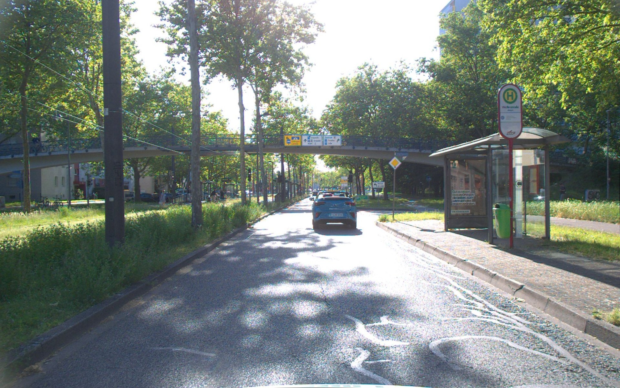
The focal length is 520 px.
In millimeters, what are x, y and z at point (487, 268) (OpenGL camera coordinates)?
(3047, -1311, -9231)

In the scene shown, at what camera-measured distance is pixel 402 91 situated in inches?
2406

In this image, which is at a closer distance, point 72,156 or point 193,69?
point 193,69

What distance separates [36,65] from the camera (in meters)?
29.2

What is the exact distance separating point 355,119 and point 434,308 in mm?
60881

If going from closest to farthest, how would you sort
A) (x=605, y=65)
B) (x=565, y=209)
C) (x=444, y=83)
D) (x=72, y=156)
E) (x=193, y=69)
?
(x=193, y=69), (x=565, y=209), (x=605, y=65), (x=72, y=156), (x=444, y=83)

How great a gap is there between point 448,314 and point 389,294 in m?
1.34

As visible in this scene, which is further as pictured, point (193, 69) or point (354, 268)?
point (193, 69)

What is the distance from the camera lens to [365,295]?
25.2ft

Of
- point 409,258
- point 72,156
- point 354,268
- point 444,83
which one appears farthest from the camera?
point 444,83

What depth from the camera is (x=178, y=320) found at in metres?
6.07

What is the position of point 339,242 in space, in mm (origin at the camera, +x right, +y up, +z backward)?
(707, -1441, -15173)

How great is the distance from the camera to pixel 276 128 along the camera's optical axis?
59979 millimetres

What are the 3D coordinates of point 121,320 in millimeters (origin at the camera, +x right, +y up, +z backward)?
(-2252, -1442, -6071)

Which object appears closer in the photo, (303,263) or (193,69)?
(303,263)

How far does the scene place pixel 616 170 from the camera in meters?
48.9

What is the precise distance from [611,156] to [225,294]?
52566 mm

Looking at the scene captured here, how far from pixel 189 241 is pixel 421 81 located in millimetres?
58770

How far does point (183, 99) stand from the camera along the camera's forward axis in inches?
2480

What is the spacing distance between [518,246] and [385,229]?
884 cm

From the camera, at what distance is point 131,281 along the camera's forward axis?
780 centimetres

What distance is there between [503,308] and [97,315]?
16.5 ft

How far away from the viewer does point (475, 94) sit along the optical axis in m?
54.7
